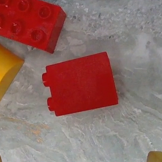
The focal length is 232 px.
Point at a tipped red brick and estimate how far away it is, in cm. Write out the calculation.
Position in the image: (80, 84)
Edges: (50, 90), (113, 77)
Apparent span = sqrt((113 - 50)^2 + (90 - 77)^2) = 64 px
True span: about 3.8 cm
Distance from the camera = focal length * true span / apparent span = 232 * 3.8 / 64 = 13.8 cm
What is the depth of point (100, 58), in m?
0.136
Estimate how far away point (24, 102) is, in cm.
17.7
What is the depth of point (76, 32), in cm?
17.0
